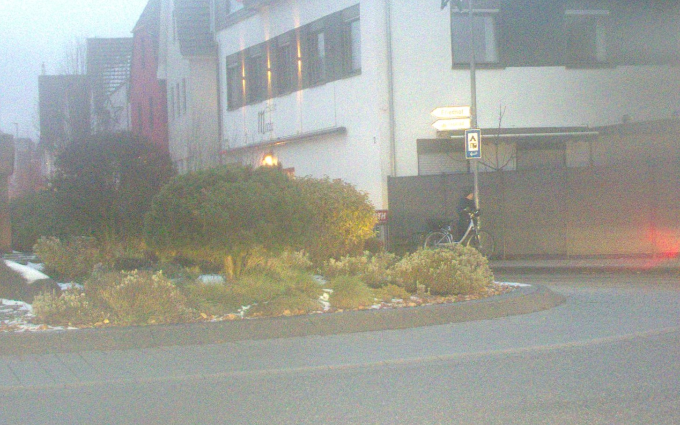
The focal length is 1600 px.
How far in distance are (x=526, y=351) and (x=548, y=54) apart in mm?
27213

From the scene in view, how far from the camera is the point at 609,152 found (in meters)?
40.0

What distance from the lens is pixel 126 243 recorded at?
1740cm

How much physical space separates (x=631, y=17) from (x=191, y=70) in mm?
24071

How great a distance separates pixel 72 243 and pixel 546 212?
19.2 m

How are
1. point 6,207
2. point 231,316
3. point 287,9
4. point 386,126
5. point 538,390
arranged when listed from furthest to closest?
point 287,9
point 386,126
point 6,207
point 231,316
point 538,390

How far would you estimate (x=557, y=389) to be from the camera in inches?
437

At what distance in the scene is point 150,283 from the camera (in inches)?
555

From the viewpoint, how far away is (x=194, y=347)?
13.5 metres

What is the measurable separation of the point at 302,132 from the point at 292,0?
3.74m

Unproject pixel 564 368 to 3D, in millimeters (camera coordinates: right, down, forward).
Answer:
(1663, 1150, 11941)

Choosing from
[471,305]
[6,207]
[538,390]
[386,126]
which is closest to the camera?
[538,390]

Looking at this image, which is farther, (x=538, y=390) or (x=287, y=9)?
(x=287, y=9)

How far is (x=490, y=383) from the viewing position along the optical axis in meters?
11.4

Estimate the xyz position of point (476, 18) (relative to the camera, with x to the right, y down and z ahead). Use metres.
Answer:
(3.31, -4.69, 39.01)

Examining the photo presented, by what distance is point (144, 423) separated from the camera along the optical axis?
32.0 feet

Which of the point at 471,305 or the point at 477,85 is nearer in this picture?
the point at 471,305

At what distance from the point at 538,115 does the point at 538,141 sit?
2.06 ft

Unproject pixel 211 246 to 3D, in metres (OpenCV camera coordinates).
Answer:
(-1.23, 0.33, 15.40)

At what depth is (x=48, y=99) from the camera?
64.1m

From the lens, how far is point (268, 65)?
4880 cm

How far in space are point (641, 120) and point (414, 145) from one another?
6131 mm

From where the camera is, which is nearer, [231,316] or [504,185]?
[231,316]
